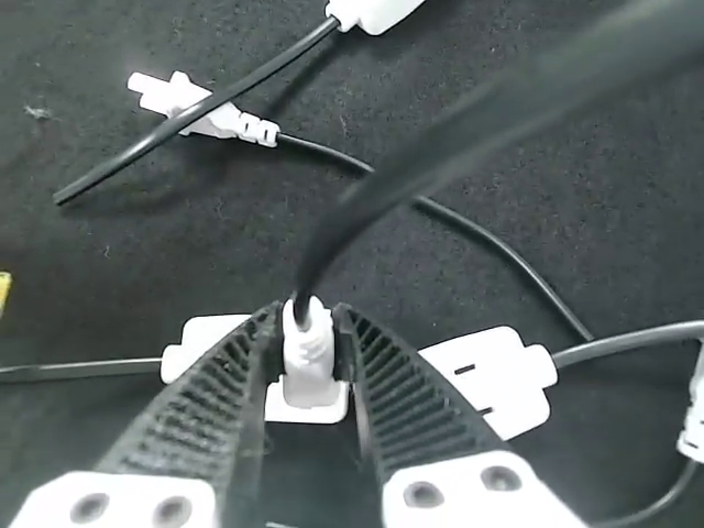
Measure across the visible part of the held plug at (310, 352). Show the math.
Physical size ≈ 1.3 cm
Opposite edges: (282, 355), (334, 350)
Size in the image = √((334 − 282)² + (355 − 350)²) = 52 px
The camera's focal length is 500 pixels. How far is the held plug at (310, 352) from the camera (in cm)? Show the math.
Distance from the camera = focal length × physical size ÷ size in the image = 500 × 1.3 ÷ 52 = 12.5 cm
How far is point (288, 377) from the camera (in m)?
0.123
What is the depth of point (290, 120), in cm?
18.5
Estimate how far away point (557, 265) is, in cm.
16.1
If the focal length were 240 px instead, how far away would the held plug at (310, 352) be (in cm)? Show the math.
Distance from the camera = focal length × physical size ÷ size in the image = 240 × 1.3 ÷ 52 = 6.0 cm
